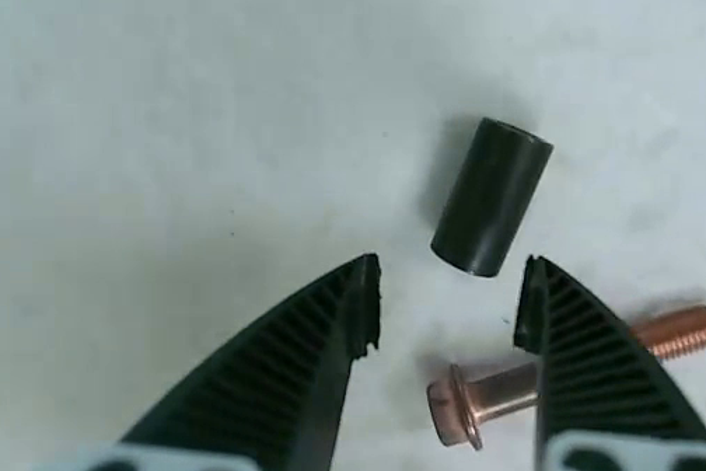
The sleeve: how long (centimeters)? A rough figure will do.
4 centimetres

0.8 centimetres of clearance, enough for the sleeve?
No

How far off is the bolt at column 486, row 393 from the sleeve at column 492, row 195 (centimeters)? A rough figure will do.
5 centimetres

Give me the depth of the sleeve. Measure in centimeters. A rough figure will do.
15 centimetres

